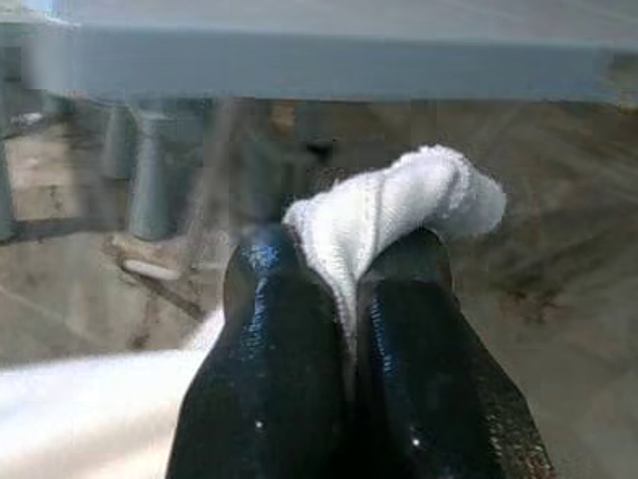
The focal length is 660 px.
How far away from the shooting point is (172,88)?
36.0cm

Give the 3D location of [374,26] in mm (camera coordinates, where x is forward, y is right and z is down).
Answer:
(395, 33, -128)

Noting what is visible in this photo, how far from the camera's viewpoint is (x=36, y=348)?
1110mm

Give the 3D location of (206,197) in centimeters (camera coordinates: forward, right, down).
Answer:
(94.0, -16.1, -6.1)

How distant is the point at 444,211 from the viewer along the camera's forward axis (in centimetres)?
9.0

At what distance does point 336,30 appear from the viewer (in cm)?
38.0

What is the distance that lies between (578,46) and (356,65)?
0.15 meters

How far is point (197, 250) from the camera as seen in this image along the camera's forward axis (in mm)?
1046

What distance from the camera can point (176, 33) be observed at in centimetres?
34.1

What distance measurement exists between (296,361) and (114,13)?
338mm

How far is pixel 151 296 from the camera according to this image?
1.26 meters

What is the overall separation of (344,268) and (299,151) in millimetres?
903

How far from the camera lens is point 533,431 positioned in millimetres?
65

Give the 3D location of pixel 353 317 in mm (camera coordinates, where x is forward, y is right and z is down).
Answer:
(75, 4, 9)

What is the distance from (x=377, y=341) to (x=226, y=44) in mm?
312

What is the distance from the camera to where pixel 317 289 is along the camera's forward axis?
0.07 metres
